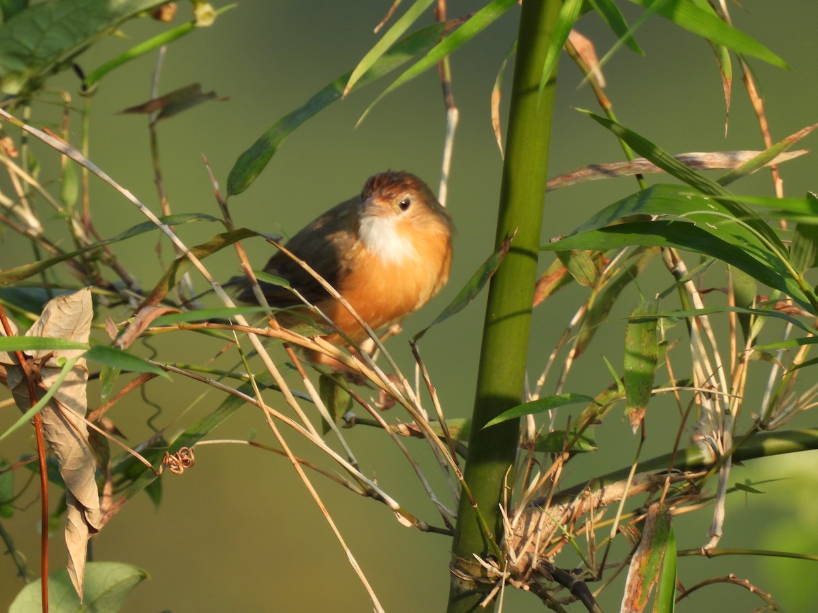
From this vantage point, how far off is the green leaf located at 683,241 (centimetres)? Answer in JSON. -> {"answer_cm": 35.8}
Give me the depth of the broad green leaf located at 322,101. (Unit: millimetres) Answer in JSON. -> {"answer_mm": 394}
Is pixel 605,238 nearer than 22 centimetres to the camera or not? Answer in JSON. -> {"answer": false}
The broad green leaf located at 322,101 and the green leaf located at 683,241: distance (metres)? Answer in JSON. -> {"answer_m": 0.116}
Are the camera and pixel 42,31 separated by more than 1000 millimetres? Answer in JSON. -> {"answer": false}
